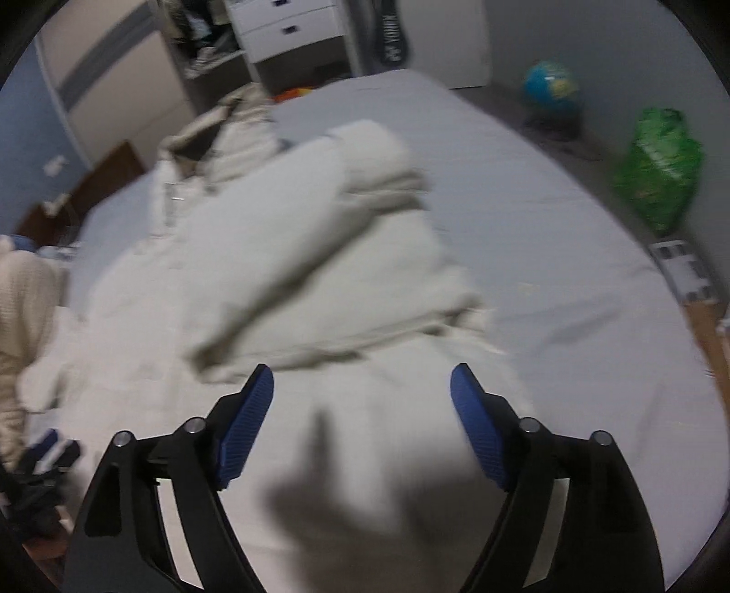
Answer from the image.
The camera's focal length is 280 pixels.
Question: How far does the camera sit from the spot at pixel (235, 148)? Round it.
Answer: 33 centimeters

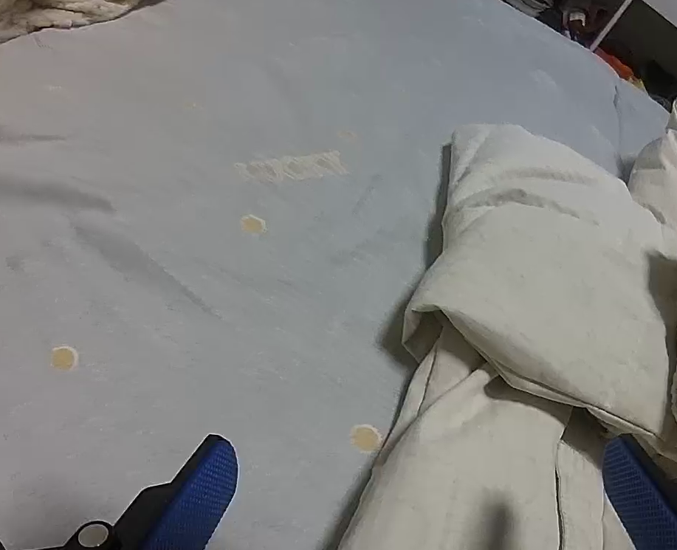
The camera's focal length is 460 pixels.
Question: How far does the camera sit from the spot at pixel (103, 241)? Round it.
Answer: 19 centimeters

